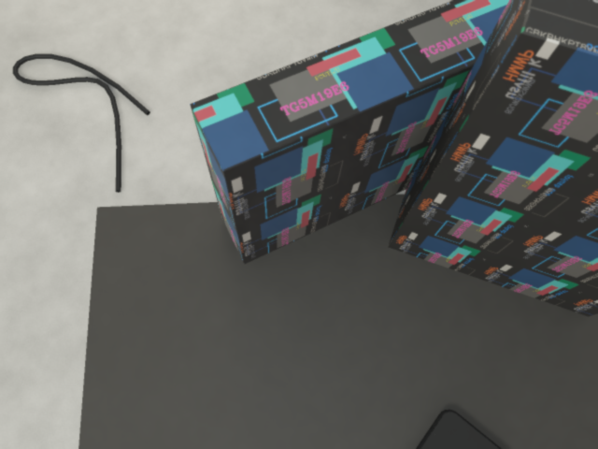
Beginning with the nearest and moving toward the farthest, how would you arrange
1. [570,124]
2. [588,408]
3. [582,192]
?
1. [570,124]
2. [582,192]
3. [588,408]

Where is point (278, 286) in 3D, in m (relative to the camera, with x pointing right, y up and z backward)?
(-0.018, -0.057, -0.482)

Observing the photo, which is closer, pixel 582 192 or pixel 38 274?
pixel 582 192

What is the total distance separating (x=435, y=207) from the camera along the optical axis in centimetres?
39.2

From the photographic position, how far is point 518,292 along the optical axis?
487 millimetres

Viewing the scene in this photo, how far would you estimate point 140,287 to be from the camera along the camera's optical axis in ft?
1.568

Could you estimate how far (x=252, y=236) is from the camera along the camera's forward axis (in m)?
0.430

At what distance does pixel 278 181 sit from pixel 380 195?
16.7cm

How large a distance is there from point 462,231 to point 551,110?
0.166 meters

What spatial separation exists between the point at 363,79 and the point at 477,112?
3.20 inches

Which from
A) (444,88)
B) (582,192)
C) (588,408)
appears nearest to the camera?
(582,192)

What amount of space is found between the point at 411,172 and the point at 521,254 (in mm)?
121

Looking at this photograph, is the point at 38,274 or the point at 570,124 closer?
the point at 570,124

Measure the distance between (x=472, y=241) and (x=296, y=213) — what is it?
0.143m

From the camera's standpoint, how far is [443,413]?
17.39 inches

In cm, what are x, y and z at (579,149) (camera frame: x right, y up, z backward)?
(14.7, 3.9, -27.7)

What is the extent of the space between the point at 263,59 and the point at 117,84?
15.5 cm

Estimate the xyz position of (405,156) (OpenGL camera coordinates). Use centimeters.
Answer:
(8.7, 5.5, -43.3)

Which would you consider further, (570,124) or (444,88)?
(444,88)

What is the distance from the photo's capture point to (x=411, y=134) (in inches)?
15.54

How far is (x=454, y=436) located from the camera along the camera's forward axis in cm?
43.5

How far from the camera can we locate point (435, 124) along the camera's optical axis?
0.401 meters

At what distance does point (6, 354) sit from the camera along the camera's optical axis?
45.4 centimetres
